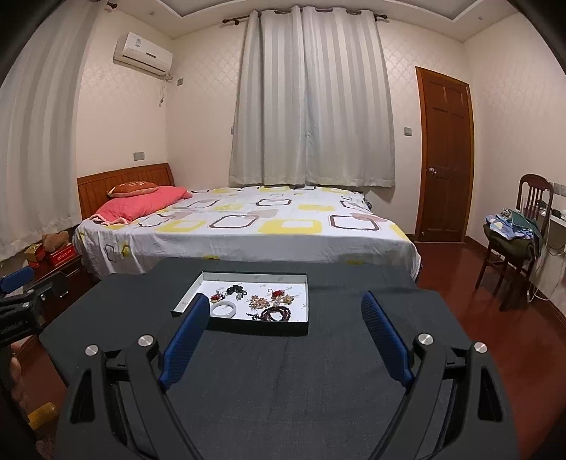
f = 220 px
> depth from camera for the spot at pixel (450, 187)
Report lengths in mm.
~1915 millimeters
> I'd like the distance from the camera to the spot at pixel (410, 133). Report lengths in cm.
~180.9 centimeters
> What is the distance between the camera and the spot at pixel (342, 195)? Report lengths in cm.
~175.0 centimeters
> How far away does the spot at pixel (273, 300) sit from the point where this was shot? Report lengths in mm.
~549 millimeters
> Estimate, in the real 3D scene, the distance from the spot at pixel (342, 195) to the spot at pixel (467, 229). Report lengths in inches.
~74.0 inches
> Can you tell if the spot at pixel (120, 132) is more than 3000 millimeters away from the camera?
no
